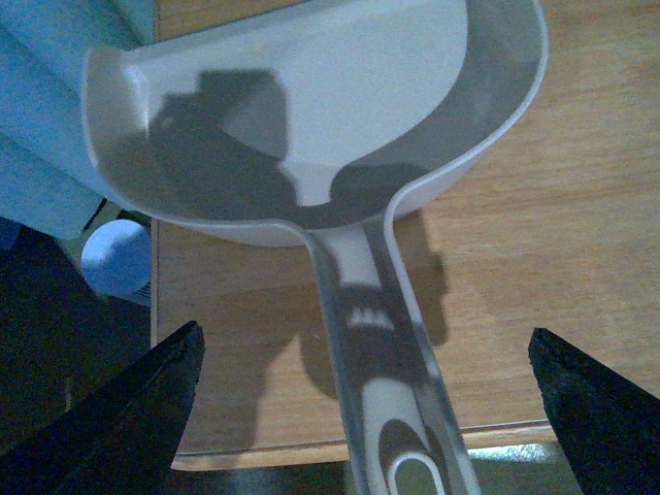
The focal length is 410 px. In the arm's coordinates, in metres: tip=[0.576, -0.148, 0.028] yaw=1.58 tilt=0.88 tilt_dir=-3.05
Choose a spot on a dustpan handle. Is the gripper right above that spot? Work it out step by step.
Dustpan handle: pixel (399, 422)
Going straight down, the gripper lands at: (365, 353)
Offset right in the image ≈ 0.010 m
Offset up in the image ≈ -0.020 m
Image right, in the arm's axes = (cos(yaw), sin(yaw)) = (cos(1.58), sin(1.58)) = (-0.009, 1.000)
Image up, in the arm's axes = (-sin(yaw), cos(yaw)) = (-1.000, -0.009)
Move = offset right · image right + offset up · image up = 0.010 · (-0.009, 1.000) + (-0.020) · (-1.000, -0.009) = (0.020, 0.010) m
New position = tip + move = (0.576, -0.148) + (0.020, 0.010) = (0.596, -0.138) m
Length of the move = √(0.020² + 0.010²) = 0.022 m
Lined up (within 0.02 m)? 0.022 ≥ 0.02, so no
